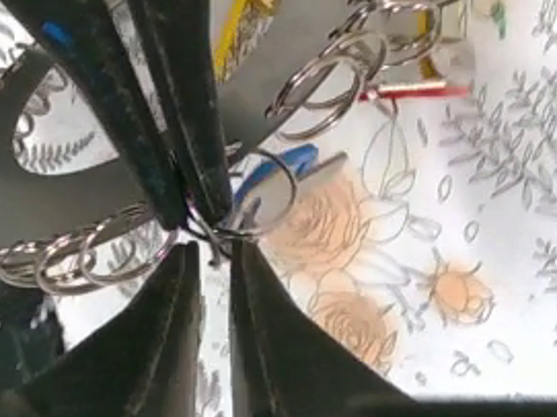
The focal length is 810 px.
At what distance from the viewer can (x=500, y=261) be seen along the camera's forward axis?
0.256m

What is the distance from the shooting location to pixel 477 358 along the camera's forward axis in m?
0.265

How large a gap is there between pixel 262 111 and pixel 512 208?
0.110m

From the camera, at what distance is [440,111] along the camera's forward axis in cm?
25.1

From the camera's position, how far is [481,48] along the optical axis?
242 mm

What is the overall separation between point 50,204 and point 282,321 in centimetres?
10.0

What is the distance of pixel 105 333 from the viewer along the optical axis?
0.330 feet

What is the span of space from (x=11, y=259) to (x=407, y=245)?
0.130 metres

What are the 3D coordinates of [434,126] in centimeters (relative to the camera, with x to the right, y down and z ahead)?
(4.8, -2.6, 25.2)

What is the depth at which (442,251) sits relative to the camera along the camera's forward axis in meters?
0.260

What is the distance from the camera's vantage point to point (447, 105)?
0.818 feet

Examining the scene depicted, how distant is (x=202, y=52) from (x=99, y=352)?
5.0 cm

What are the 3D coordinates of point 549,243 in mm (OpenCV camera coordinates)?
(81, 10, 250)

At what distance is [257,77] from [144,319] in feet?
0.266

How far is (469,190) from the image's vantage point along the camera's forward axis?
0.831ft

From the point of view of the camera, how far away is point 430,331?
10.53 inches

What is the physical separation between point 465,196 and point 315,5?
0.096 metres

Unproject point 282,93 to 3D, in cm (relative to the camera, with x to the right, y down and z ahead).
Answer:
(0.1, -2.5, 17.3)
